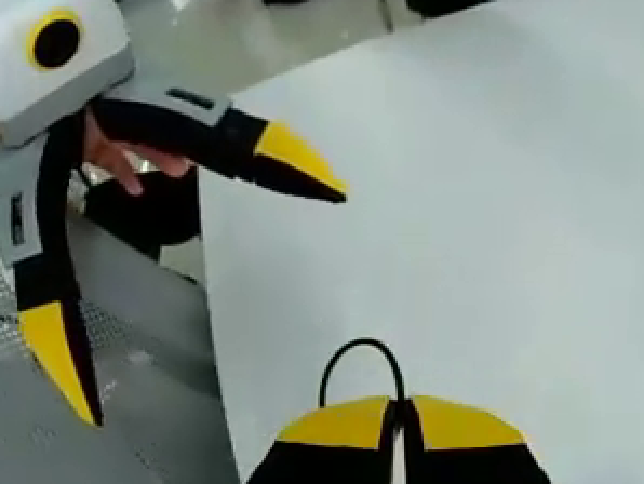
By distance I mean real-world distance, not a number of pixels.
Operator: So how far is the spot at (608, 217) from the spot at (331, 115)?
Robot: 260 mm.
Operator: From this vantage point, how far off is the spot at (169, 392)?
Robot: 249 mm.
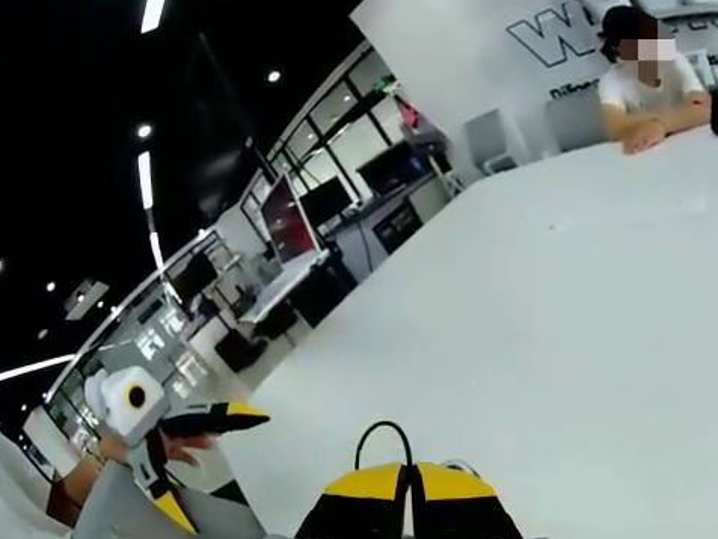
Operator: So how far is the spot at (306, 112) from the spot at (394, 210)?
Robot: 2346 mm.
Operator: From this vantage point, how far off is the spot at (397, 162)?
Robot: 3039 mm.
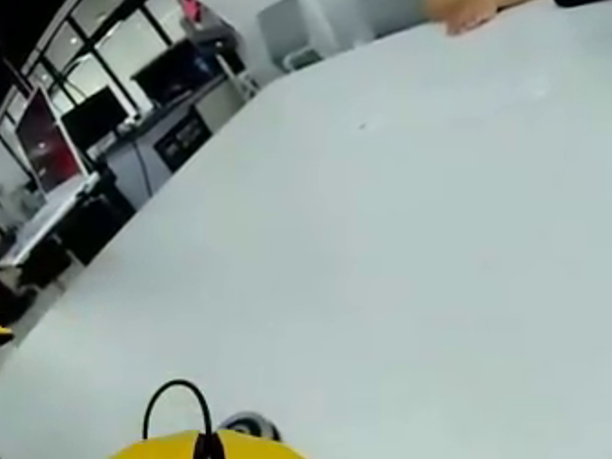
Operator: So how far is the spot at (232, 454) from the spot at (274, 2)?
Robot: 2558 mm.
Operator: From this vantage point, how far off is the spot at (385, 19)?
Robot: 2092 mm.
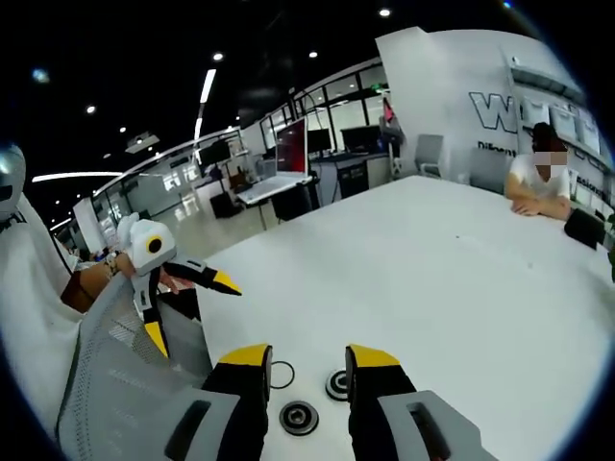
Operator: So how far is the spot at (431, 165) from the spot at (330, 272)?
Robot: 1902 mm.
Operator: From this vantage point, how far off is the spot at (341, 250)?
Robot: 474 mm.
